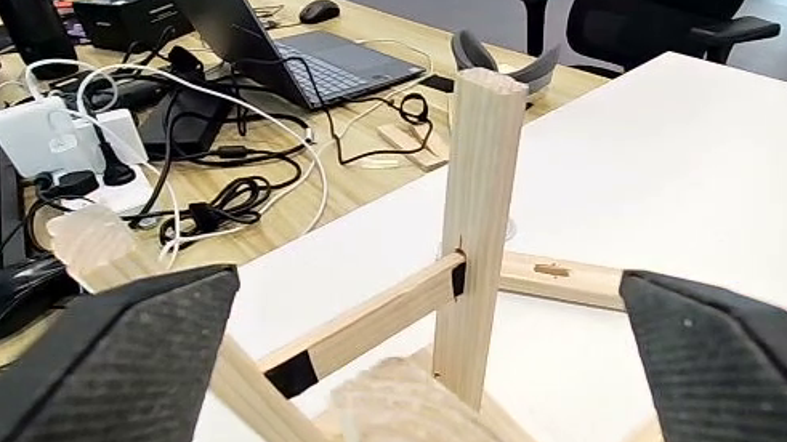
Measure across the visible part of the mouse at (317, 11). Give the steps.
Real size ≈ 9.8 cm
Endpoints: (298, 15), (339, 7)
Size in pixels = √((339 − 298)² + (15 − 7)²) = 42 px
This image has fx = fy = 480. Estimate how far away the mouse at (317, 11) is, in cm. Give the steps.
Distance = focal length × real size / size in pixels = 480 × 9.8 / 42 = 112.0 cm
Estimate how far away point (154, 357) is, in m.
0.069
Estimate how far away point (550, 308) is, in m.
0.439
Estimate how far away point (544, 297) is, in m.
0.449
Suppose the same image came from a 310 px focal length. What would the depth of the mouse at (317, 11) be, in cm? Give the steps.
Distance = focal length × real size / size in pixels = 310 × 9.8 / 42 = 72.3 cm
